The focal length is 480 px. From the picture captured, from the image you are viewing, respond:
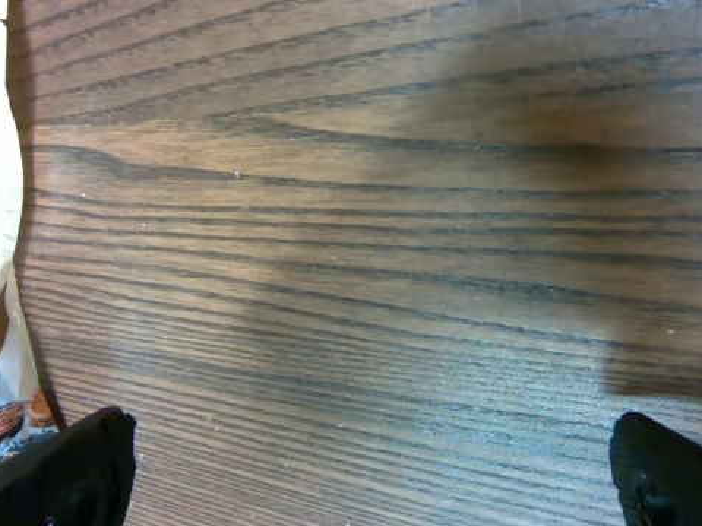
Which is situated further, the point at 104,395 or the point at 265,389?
the point at 104,395

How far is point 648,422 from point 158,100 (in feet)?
0.444

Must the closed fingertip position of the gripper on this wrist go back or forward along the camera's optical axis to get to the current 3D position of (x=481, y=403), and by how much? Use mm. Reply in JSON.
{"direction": "forward", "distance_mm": 22}

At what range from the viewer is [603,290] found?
0.097 metres

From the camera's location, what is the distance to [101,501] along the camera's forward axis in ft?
0.289

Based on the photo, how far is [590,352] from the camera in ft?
0.335

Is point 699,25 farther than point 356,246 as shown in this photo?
No

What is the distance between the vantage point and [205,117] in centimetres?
12.5

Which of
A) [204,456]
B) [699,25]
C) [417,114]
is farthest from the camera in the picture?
[204,456]

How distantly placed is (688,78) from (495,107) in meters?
0.034

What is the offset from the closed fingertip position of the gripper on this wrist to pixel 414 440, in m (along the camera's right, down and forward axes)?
(0.011, 0.014, 0.034)

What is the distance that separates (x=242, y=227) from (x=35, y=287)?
0.095 meters

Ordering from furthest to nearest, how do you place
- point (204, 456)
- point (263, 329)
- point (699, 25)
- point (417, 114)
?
point (204, 456) > point (263, 329) > point (417, 114) > point (699, 25)

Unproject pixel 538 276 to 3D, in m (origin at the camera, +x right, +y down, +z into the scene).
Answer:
(0.042, 0.003, 0.102)

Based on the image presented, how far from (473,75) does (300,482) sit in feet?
0.424

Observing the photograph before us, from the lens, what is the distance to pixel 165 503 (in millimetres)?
186

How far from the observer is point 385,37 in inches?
3.93

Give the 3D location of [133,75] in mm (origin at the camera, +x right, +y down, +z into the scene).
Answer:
(-57, -50, 130)

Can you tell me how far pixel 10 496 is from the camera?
68mm

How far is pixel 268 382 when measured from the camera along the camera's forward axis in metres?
0.144

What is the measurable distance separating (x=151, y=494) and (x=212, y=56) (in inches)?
6.37

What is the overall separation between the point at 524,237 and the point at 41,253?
0.518 ft

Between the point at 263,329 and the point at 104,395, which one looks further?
the point at 104,395

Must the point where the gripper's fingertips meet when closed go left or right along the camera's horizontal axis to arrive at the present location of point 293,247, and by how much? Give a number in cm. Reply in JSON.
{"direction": "left", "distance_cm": 2.2}

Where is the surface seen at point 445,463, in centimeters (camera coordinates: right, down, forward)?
(2.6, 5.5, 12.7)

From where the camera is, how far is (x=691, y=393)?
0.315ft

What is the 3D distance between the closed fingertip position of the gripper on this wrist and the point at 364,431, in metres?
0.042
